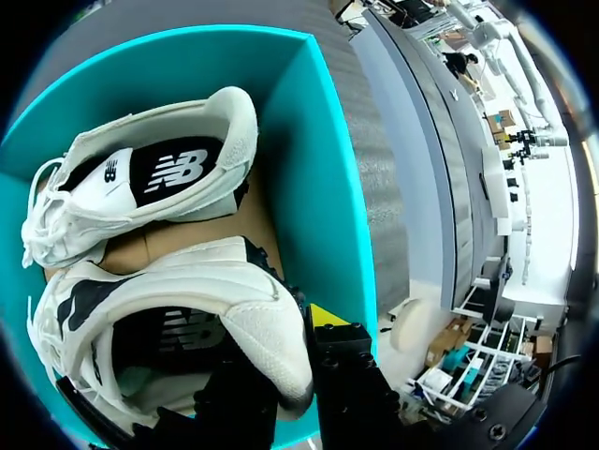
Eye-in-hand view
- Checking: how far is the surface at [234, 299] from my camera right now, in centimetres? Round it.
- roughly 7 cm
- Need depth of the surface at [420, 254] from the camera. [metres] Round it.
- roughly 0.61 m
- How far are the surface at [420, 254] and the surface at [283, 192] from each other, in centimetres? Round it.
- roughly 64 cm
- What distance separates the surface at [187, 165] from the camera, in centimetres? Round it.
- roughly 14 cm
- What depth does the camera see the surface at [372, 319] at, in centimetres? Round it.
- roughly 11 cm
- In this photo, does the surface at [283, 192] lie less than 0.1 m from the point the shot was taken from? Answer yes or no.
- no
